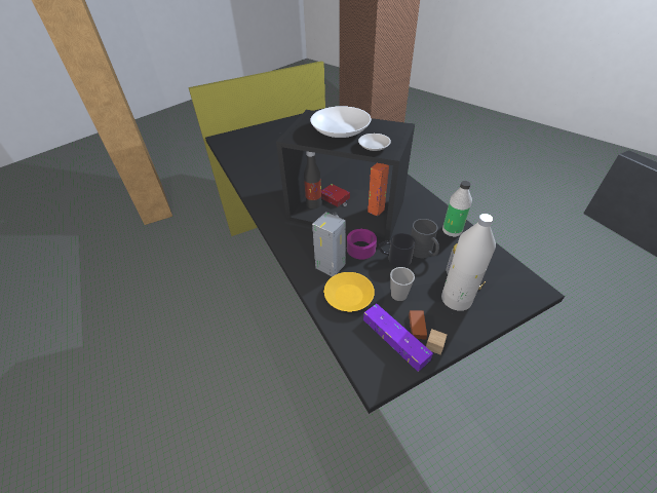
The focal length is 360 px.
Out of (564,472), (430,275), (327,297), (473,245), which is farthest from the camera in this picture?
(564,472)

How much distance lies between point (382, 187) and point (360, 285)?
366 mm

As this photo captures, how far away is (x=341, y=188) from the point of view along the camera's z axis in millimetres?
1406

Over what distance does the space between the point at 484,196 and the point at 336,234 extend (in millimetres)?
1898

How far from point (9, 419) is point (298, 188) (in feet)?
5.150

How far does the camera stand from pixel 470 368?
5.351 feet

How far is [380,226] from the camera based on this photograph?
50.44 inches

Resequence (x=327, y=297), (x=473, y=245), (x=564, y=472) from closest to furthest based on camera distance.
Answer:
(x=473, y=245) < (x=327, y=297) < (x=564, y=472)

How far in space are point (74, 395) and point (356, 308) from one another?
4.634 feet

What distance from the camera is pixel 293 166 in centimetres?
125.0

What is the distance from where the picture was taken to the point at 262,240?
7.468ft

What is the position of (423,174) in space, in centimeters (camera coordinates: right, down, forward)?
(73.6, -56.1, 277.7)

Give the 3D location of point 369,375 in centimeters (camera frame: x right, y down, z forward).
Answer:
(10.2, 32.4, 90.1)

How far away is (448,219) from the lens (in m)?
1.230

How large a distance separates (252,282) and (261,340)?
1.258ft

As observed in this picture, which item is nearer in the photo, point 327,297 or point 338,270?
point 327,297

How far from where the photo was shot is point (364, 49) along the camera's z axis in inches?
102.05

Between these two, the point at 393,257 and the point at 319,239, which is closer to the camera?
the point at 319,239

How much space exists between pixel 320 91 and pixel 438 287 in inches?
54.31

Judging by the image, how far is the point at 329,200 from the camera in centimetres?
138.2

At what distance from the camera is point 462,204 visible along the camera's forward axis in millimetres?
1163

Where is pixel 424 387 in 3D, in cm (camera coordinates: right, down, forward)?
(42.1, 61.9, 157.1)

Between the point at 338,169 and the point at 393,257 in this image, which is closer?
the point at 393,257
